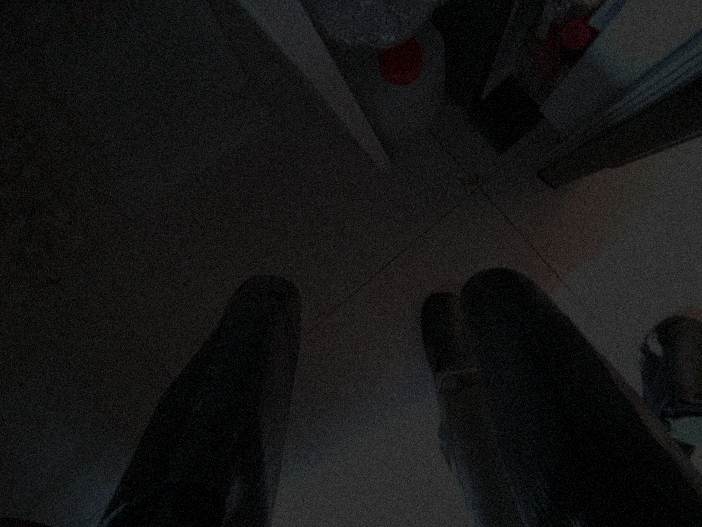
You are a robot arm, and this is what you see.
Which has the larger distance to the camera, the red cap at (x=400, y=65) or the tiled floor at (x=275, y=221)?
the tiled floor
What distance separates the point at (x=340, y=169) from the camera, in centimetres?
65cm
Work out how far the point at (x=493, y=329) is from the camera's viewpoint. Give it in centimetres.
9cm
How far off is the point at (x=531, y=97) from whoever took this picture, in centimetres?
57cm
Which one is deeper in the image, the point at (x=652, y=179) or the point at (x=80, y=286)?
the point at (x=80, y=286)
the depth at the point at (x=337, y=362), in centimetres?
66cm
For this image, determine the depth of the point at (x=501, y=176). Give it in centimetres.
62cm
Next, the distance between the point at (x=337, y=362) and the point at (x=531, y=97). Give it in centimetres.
45cm
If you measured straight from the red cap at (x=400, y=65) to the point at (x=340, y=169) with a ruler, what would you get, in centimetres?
24cm
